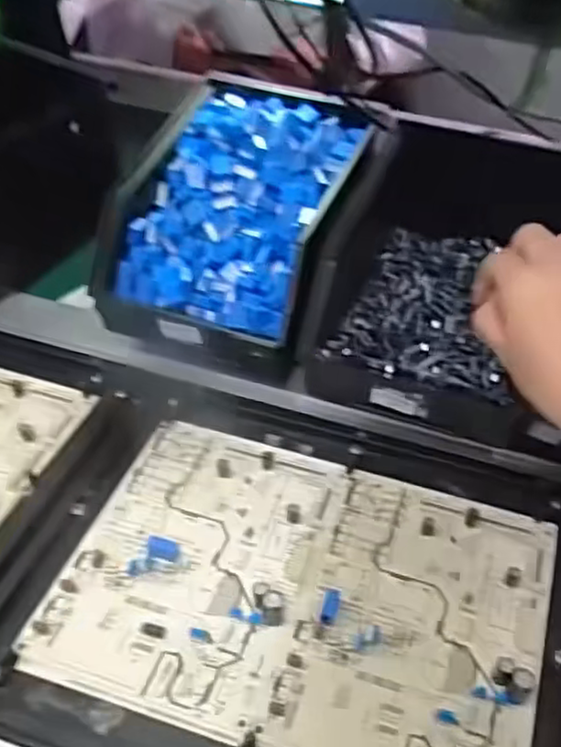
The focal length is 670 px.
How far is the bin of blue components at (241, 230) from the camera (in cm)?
51.1
